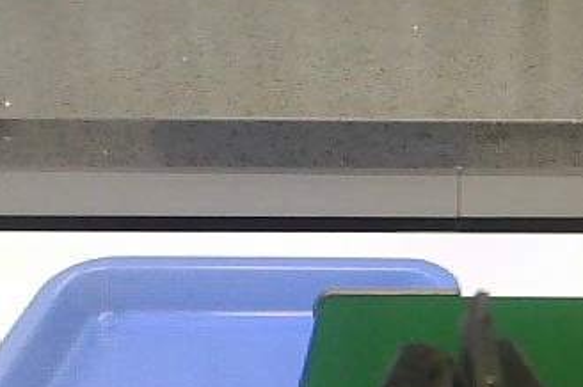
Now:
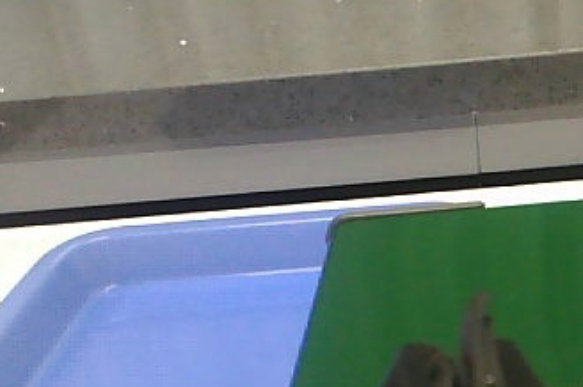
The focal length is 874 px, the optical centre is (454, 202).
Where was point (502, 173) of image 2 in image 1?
[480, 219]
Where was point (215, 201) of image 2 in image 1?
[207, 222]
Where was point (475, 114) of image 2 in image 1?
[460, 167]
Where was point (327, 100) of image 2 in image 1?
[321, 143]
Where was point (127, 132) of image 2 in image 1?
[126, 156]
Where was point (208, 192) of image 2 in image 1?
[200, 214]
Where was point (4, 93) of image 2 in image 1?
[9, 107]
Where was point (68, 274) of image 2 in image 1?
[67, 304]
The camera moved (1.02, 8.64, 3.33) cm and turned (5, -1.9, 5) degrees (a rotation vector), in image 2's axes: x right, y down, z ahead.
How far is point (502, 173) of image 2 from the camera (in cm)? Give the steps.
In image 1: (480, 219)
Lens distortion: small
Without the rotation = (480, 219) rotated by (-5, 1.9, -5) degrees = (514, 292)
Parallax in y = 292 − 173 = 119 px
Pixels from centre = 292 − 202 = 90 px
Depth = (focal length × move down − pixels from centre × move ahead) ÷ parallax = (874 × 8.64 − 90 × 3.33) ÷ 119 = (7551.36 − 299.7) ÷ 119 = 7251.66 ÷ 119 = 60.9 cm
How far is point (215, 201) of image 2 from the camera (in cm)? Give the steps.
In image 1: (207, 222)
Lens distortion: small
Without the rotation = (207, 222) rotated by (-5, 1.9, -5) degrees = (242, 318)
Parallax in y = 318 − 201 = 117 px
Pixels from centre = 318 − 202 = 116 px
Depth = (focal length × move down − pixels from centre × move ahead) ÷ parallax = (874 × 8.64 − 116 × 3.33) ÷ 117 = (7551.36 − 386.28) ÷ 117 = 7165.08 ÷ 117 = 61.2 cm
